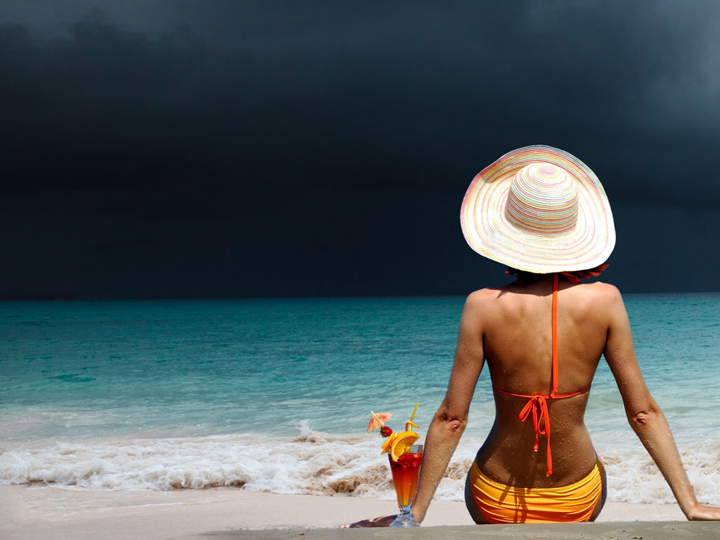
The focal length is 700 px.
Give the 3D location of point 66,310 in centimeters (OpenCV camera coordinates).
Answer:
(-3352, 462, 7815)

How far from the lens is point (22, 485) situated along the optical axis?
650cm

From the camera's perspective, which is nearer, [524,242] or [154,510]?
[524,242]

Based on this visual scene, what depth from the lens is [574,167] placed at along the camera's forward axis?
2.28 m

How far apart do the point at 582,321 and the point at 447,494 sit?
436cm

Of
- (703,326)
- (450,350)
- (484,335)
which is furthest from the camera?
(703,326)

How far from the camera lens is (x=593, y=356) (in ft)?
7.04

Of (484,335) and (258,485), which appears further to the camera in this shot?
(258,485)

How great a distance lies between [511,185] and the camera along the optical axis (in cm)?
220

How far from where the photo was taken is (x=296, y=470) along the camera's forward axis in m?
6.78

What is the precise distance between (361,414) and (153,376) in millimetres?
7596

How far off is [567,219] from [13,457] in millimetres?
6946

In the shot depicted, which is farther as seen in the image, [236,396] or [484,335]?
[236,396]

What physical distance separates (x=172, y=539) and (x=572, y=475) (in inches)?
50.9

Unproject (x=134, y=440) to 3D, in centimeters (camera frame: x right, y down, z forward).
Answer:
(-282, 213, 858)

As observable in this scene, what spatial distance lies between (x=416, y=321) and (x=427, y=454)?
4039 cm

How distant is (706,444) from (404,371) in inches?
357

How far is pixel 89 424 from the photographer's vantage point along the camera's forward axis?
32.6 ft

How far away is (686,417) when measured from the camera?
9.47 metres

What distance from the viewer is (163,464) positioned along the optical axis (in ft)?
22.8

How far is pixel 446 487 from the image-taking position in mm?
6234

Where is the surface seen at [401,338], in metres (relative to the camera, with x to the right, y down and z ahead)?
(1.68, 2.77, 28.31)

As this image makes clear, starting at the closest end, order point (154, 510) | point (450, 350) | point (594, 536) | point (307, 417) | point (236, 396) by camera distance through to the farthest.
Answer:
point (594, 536) < point (154, 510) < point (307, 417) < point (236, 396) < point (450, 350)
